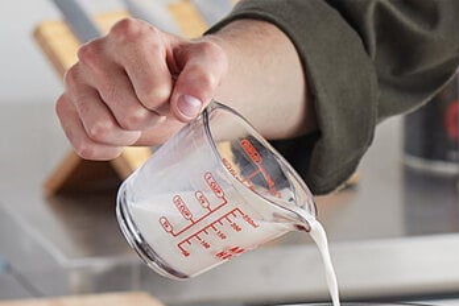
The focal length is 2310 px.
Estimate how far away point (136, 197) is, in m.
1.50
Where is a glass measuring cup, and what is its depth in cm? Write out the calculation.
Pixel: (211, 197)
Edges: (122, 228), (290, 168)
Size in pixels = √((290 - 122)² + (228 - 168)²) = 178 px
Actual size ≈ 11.4 cm
Depth = focal length · actual size / size in pixels = 2310 · 11.4 / 178 = 147.9 cm
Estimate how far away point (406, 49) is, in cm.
180.2
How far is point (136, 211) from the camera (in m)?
1.50
